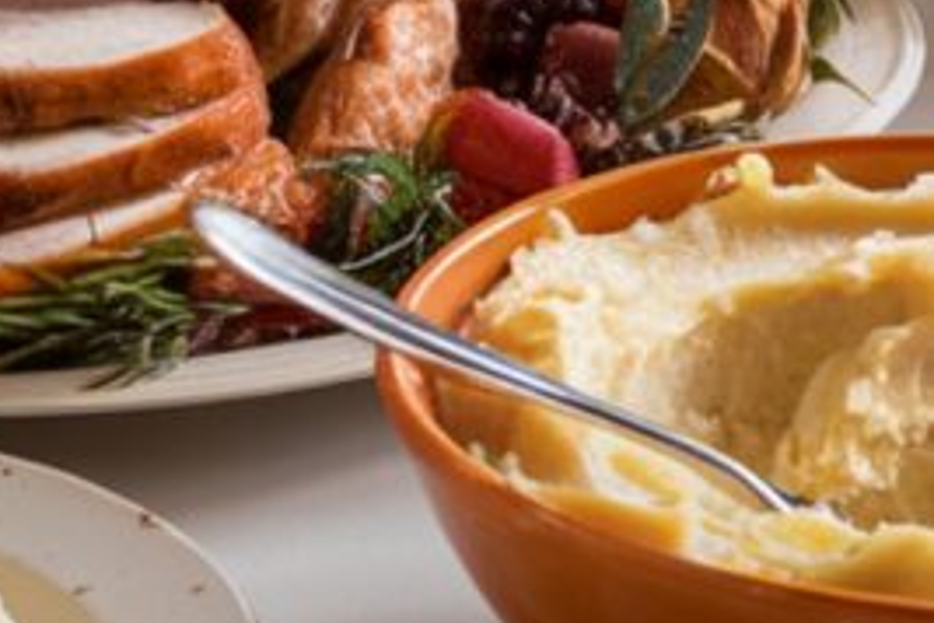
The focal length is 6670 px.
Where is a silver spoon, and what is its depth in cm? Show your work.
Pixel: (439, 341)
Endpoints: (194, 222), (802, 509)
Span in the image = sqrt((802 - 194)^2 + (509 - 222)^2) = 672 px
Real span: about 13.8 cm
Distance = focal length * real span / span in the image = 6670 * 13.8 / 672 = 137.0 cm
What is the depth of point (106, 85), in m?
1.571
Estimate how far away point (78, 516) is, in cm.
139.8
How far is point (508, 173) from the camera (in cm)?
156.9
